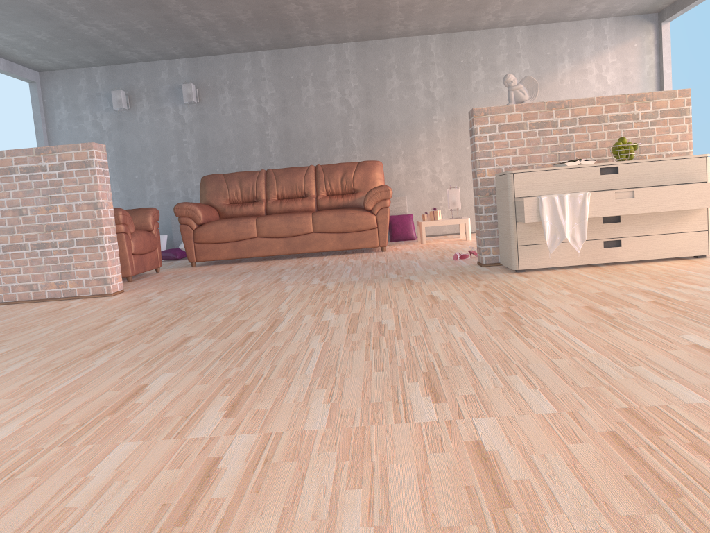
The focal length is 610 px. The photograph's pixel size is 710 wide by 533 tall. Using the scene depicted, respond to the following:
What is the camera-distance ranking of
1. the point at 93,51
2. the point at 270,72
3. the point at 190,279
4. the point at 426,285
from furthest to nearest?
the point at 270,72 > the point at 93,51 > the point at 190,279 > the point at 426,285

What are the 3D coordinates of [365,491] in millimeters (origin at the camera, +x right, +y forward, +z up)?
(19, 1066, -390)

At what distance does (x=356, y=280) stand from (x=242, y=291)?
74cm

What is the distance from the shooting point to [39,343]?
107 inches

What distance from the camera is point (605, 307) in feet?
8.07

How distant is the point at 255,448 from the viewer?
1.30 m

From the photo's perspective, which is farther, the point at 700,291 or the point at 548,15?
the point at 548,15

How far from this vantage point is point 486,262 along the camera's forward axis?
4.16 m

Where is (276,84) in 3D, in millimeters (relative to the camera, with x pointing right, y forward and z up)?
(-972, 7660, 2267)

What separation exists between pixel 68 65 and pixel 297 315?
6288 mm

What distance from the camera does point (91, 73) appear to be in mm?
7724

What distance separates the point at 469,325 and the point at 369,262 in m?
2.81

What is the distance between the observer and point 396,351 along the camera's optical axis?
2035 millimetres

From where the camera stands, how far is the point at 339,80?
7.63 m

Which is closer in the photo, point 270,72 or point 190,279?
point 190,279

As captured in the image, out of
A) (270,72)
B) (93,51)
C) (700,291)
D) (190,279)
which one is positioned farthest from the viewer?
(270,72)

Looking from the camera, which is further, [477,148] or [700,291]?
[477,148]

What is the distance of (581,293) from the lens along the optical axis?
283 centimetres

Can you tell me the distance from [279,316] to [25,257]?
7.81 feet

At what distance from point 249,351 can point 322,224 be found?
3914 millimetres

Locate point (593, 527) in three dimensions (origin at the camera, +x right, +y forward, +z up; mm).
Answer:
(347, 894, -379)

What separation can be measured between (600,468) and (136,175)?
764cm

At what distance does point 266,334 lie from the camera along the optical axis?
8.16 feet
